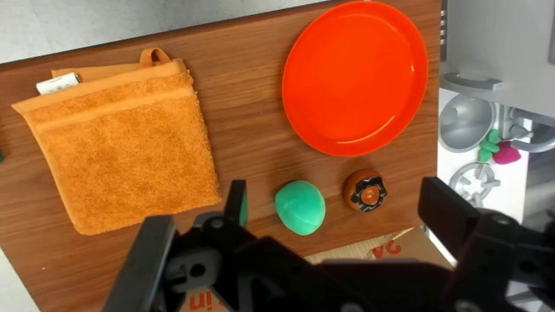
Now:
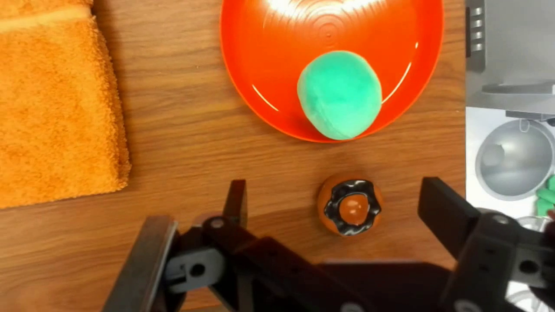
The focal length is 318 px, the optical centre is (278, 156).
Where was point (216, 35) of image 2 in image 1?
[275, 90]
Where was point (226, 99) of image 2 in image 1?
[281, 131]
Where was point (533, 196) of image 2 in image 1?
[477, 147]
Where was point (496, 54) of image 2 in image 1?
[455, 50]
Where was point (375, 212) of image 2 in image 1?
[383, 195]
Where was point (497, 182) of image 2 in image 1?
[451, 138]
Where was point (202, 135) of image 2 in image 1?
[265, 157]
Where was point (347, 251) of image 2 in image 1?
[362, 219]
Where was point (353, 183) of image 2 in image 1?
[368, 179]
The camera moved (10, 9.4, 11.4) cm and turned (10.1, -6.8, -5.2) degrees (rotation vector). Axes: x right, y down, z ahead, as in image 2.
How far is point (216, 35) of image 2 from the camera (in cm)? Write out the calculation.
Match in image 1: (275, 90)
Lens distortion: small
Corrected for the turn = (275, 90) rotated by (-10.1, 6.8, 5.2) degrees = (316, 148)
Disparity in y = 148 − 35 = 113 px
Pixels from centre = 148 − 156 = -8 px
Depth = (focal length × move down − pixels from centre × move ahead) ÷ disparity = (318 × 9.4 − (-8) × 11.4) ÷ 113 = (2989.2 − (-91.2)) ÷ 113 = 3080.4 ÷ 113 = 27.3 cm
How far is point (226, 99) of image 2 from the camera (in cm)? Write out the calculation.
Match in image 1: (281, 131)
Lens distortion: small
Corrected for the turn = (281, 131) rotated by (-10.1, 6.8, 5.2) degrees = (319, 189)
Disparity in x = 319 − 226 = 93 px
Pixels from centre = 319 − 278 = 41 px
Depth = (focal length × move right − pixels from centre × move ahead) ÷ disparity = (318 × 10 − 41 × 11.4) ÷ 93 = (3180 − 467.4) ÷ 93 = 2712.6 ÷ 93 = 29.2 cm
